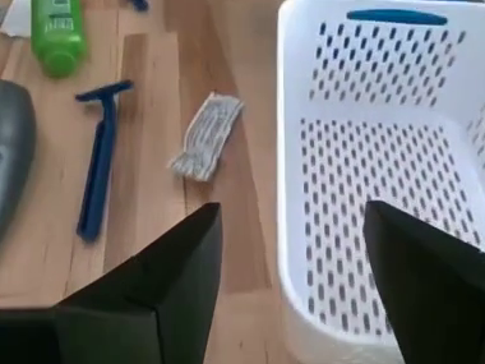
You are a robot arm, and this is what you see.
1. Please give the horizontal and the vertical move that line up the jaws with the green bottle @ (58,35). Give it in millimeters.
left by 163 mm, up by 24 mm
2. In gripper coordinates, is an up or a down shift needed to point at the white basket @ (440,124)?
down
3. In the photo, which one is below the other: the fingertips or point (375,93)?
the fingertips
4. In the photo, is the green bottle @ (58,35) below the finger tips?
no
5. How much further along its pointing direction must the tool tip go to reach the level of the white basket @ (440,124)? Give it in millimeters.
189 mm
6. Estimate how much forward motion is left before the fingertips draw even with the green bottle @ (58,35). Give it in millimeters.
221 mm
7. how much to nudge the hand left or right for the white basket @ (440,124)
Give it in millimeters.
right by 118 mm
